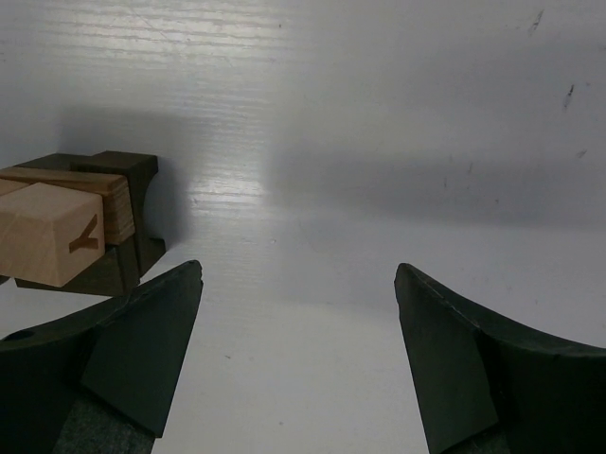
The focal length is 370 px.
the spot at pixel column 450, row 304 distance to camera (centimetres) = 10
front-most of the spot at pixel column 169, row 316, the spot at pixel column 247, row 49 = spot at pixel column 169, row 316
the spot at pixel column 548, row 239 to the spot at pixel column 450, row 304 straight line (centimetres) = 13
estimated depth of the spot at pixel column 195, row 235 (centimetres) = 21
